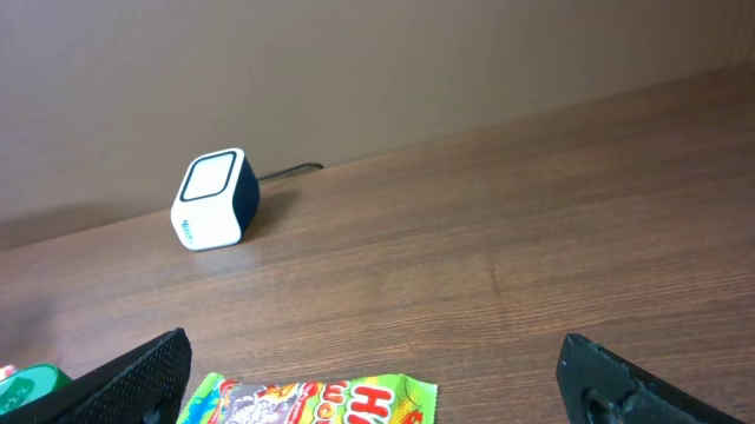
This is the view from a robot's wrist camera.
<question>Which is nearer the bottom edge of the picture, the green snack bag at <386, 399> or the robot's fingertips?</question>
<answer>The green snack bag at <386, 399>.</answer>
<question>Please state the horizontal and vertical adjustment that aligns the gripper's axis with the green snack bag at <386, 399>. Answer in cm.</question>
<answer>Right 0.7 cm, down 13.3 cm.</answer>
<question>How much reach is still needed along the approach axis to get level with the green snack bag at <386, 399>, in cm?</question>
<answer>9.4 cm.</answer>
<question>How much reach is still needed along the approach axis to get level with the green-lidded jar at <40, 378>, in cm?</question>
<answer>10.2 cm.</answer>
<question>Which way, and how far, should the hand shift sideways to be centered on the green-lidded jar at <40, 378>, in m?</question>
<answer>Left 0.213 m.</answer>
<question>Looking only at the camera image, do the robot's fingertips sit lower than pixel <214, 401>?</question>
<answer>No.</answer>
